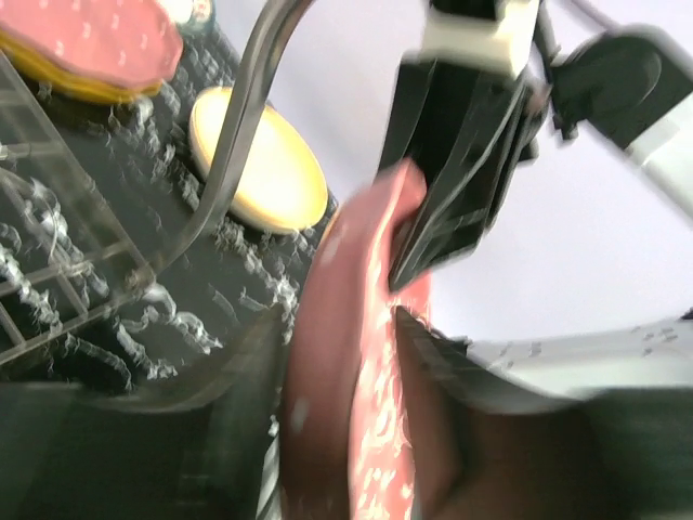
Query: farther from camera: pixel x=369, y=63 than pixel x=108, y=56?
Result: yes
Query: Judging from the image, how far is pixel x=471, y=489 from pixel x=332, y=42?
Result: Somewhere around 682mm.
Query: How far back from the lens is pixel x=74, y=135?
Result: Somewhere near 364mm.
Query: What's the 3D distance pixel x=369, y=63 to pixel x=108, y=56?
Result: Around 374mm.
Query: Report the point-to-point distance between pixel x=74, y=135 and pixel x=18, y=433.
Result: Around 414mm, point to point.
Query: Ranking pixel x=18, y=433 and pixel x=471, y=489 by distance from the camera, which comes out farther?
Result: Pixel x=471, y=489 is the farther one.
